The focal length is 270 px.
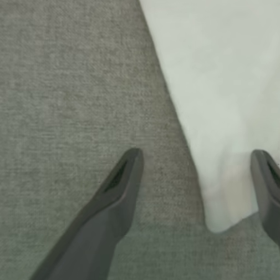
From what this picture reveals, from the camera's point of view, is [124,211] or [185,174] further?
[185,174]

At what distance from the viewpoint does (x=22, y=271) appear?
4.15 inches

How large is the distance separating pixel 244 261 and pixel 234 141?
0.049m

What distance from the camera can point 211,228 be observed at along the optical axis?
4.02 inches

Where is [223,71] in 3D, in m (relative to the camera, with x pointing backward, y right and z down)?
(-0.107, 0.034, -0.028)

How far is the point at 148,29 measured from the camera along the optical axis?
0.112m

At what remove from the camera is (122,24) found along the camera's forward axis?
0.369ft

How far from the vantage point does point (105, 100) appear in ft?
0.356

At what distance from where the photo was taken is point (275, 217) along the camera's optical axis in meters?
0.073

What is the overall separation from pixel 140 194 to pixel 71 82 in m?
0.051

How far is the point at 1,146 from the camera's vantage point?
0.356 feet

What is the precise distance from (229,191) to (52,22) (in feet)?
0.317

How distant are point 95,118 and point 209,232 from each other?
0.205 ft

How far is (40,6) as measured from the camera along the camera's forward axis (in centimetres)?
11.5

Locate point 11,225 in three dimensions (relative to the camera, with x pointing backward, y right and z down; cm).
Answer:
(-10.6, -4.6, 3.1)

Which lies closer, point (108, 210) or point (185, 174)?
point (108, 210)

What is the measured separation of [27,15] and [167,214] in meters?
0.096

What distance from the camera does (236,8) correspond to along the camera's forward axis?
10.8cm

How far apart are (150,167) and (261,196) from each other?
0.140 ft

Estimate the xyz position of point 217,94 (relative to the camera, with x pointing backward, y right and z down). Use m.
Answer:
(-0.106, 0.031, -0.018)
